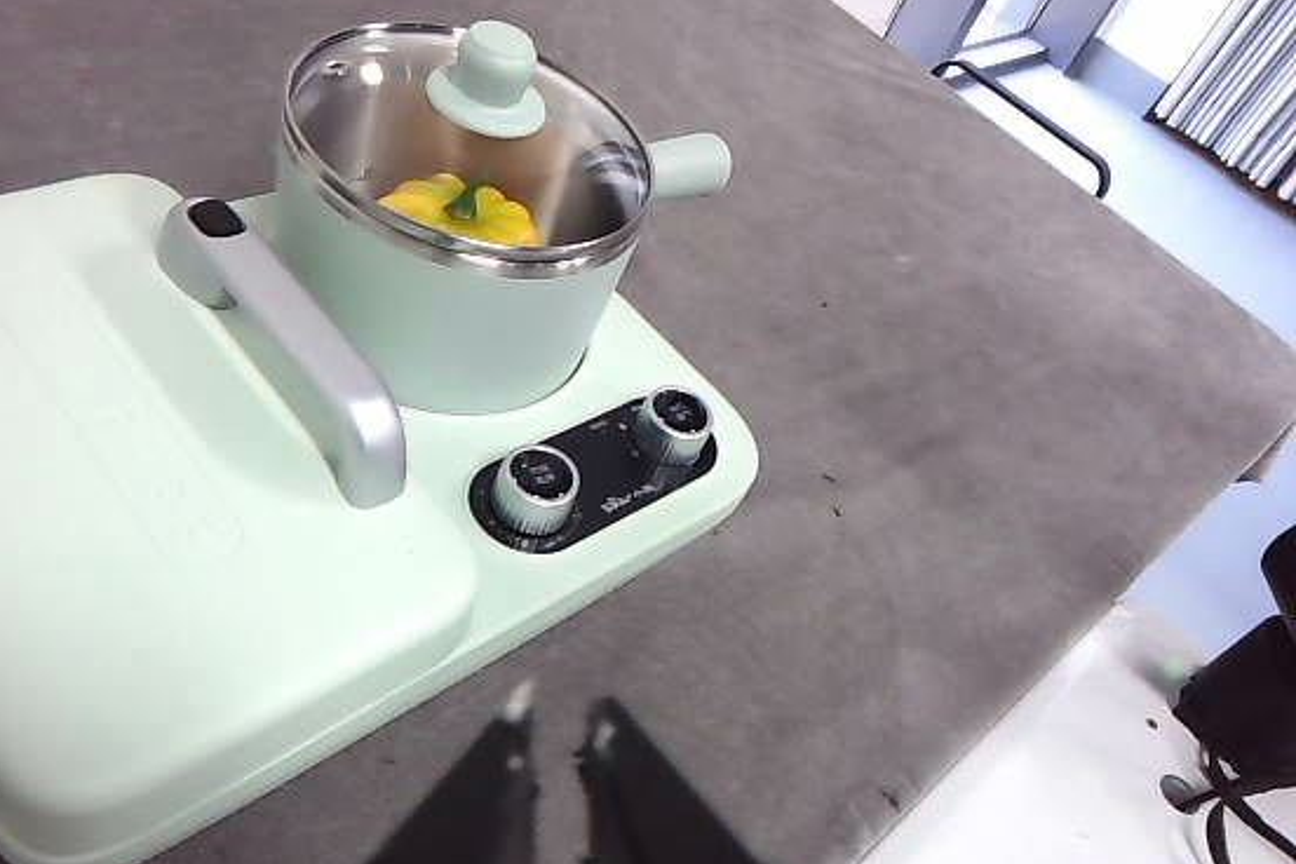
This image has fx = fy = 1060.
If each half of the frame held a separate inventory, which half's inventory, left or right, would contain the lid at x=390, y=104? Left
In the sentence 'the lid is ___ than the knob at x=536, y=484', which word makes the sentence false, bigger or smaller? Smaller
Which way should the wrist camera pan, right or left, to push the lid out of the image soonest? Right
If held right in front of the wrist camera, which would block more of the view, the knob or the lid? The lid
